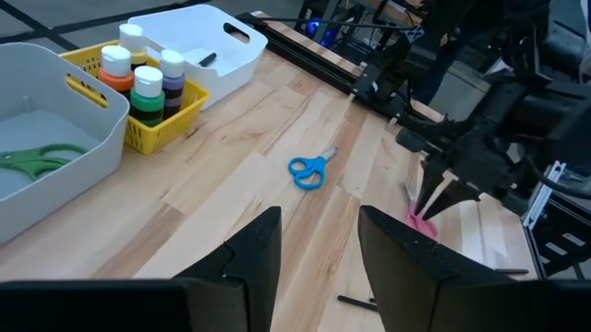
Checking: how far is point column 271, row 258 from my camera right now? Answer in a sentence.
It's about 7.9 cm away.

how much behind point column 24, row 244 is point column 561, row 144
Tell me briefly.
Estimated 4.0 cm.

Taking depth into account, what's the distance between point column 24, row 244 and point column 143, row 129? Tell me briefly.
Best guess: 14.3 cm.

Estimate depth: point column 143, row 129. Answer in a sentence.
Its depth is about 31.9 cm.

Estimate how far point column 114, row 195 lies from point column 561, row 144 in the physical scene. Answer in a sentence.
They're about 45.9 cm apart.

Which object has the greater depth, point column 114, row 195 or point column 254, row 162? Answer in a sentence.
That would be point column 254, row 162.

